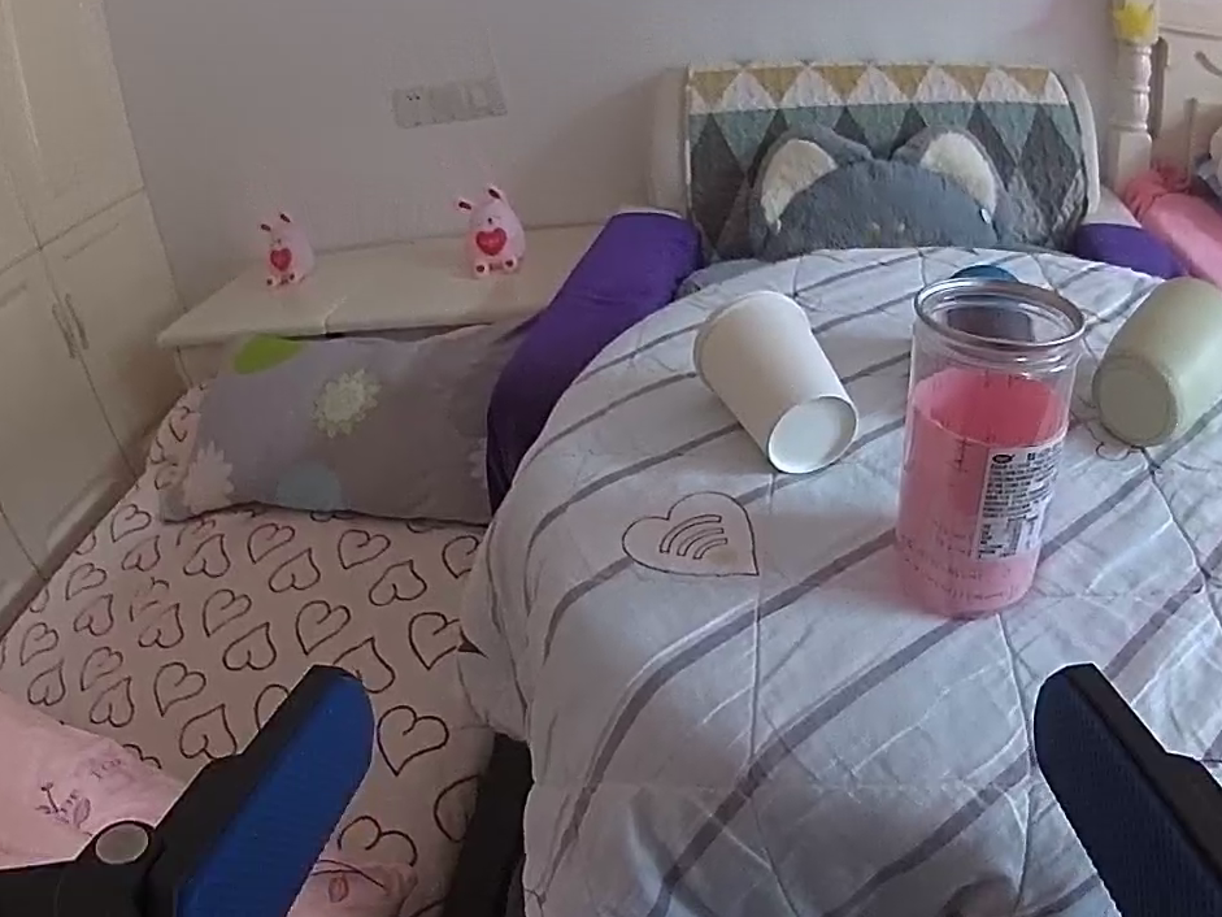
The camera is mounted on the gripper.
Query: Imagine looking back at the camera from the far side of the scene. Would the pale green cup near x=1165, y=361 be on your left or right compared to the white paper cup near x=775, y=381? Answer in JSON.
Result: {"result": "left"}
Query: Which side edge, right or left, would the pale green cup near x=1165, y=361 leave the frame through if it took the longest horizontal path out? Answer in JSON.
Result: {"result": "left"}
